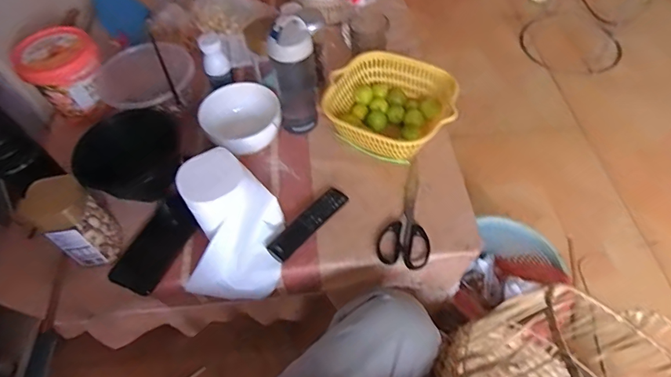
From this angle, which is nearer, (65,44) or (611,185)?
(65,44)

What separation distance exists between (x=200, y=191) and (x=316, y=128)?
0.941ft

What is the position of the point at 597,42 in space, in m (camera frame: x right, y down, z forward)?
(0.888, -0.497, 1.489)

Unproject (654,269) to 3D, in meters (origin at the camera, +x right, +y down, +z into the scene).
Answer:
(0.783, 0.200, 1.072)

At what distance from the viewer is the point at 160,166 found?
0.693 m

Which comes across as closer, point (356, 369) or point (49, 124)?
point (356, 369)

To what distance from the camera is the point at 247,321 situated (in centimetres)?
102.0

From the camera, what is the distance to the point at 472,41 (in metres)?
1.394

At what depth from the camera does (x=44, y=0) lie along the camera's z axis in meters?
0.933

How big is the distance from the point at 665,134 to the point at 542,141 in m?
0.299

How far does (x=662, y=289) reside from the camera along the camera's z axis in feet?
3.402

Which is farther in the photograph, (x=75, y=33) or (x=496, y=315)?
(x=75, y=33)

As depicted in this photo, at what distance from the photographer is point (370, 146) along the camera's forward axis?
2.265ft

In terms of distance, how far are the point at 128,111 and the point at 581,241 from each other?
109.5 cm

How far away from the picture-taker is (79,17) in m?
0.980

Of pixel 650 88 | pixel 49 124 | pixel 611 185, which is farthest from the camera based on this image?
pixel 650 88

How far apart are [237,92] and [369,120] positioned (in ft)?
0.780

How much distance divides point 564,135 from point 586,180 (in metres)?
0.148

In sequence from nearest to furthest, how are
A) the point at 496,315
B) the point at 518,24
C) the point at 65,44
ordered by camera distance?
the point at 496,315, the point at 65,44, the point at 518,24

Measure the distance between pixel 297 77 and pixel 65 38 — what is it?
1.414 feet

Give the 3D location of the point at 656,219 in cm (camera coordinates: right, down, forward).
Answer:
(82.9, 8.0, 113.0)

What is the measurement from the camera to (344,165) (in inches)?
28.26

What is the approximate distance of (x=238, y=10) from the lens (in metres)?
0.908
